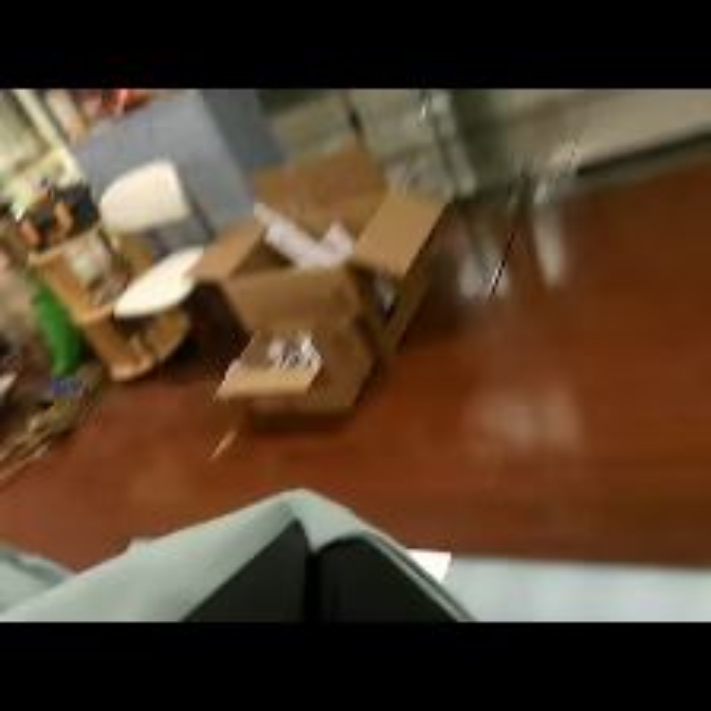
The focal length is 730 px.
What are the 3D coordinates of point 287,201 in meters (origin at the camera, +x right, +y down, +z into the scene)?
(-0.037, -0.343, 1.273)

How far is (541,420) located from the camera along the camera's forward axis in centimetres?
88.9

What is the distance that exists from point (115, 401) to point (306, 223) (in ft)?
1.71

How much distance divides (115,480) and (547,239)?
2.672 ft

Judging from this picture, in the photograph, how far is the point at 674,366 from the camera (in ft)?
2.80

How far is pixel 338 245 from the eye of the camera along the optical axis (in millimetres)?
1122

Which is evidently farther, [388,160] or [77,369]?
[77,369]

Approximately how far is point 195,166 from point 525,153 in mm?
615

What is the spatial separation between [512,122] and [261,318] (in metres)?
0.55

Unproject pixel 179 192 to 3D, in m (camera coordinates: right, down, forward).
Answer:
(-0.246, -0.391, 1.387)

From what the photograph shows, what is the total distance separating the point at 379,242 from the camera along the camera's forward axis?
104.2cm

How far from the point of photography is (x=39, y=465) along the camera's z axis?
1402 millimetres

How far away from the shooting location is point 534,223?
3.994 feet

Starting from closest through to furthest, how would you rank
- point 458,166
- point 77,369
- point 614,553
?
point 614,553 < point 458,166 < point 77,369

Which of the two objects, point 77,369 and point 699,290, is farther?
point 77,369

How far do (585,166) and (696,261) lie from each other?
1.217 ft

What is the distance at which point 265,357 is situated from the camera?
1.19m

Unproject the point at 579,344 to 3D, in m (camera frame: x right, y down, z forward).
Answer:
(0.356, -0.069, 0.957)

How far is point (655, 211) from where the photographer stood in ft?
3.59

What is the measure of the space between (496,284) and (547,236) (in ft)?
0.40

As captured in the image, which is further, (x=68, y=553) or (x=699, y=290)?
(x=68, y=553)

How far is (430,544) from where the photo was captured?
0.83 m

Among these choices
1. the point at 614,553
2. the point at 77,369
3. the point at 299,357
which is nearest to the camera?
the point at 614,553
